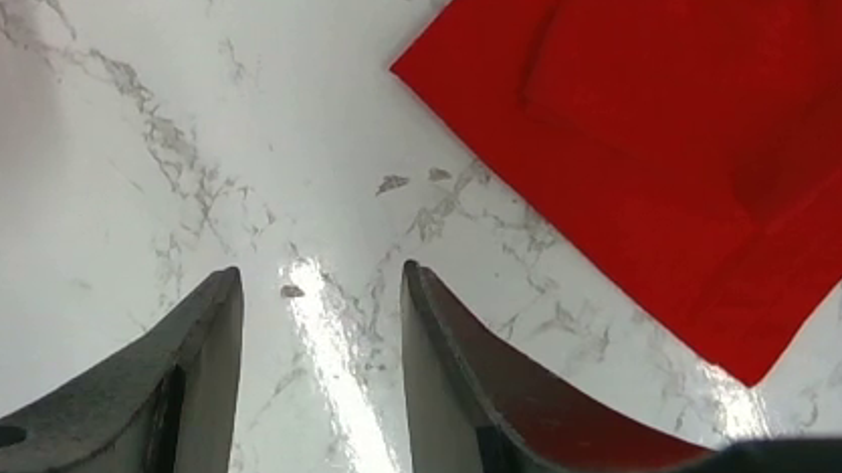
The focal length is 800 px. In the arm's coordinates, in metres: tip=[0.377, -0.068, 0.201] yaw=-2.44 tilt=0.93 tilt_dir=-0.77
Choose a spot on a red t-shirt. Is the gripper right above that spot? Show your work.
Red t-shirt: at (699, 63)
Going straight down, the gripper lands at: (380, 250)
Gap right in the picture ~ 0.118 m
Gap up in the picture ~ 0.069 m
Picture right, in the arm's axes = (cos(yaw), sin(yaw)) = (cos(-2.44), sin(-2.44)) = (-0.764, -0.645)
Picture up, in the arm's axes = (-sin(yaw), cos(yaw)) = (0.645, -0.764)
Move = gap right * picture right + gap up * picture up = 0.118 * (-0.764, -0.645) + 0.069 * (0.645, -0.764) = (-0.046, -0.129) m
Goal = tip + move = (0.377, -0.068) + (-0.046, -0.129) = (0.331, -0.197) m
Distance to move = sqrt((-0.046)**2 + (-0.129)**2) = 0.137 m
Lined up (within 0.02 m)? 0.137 >= 0.02, so no
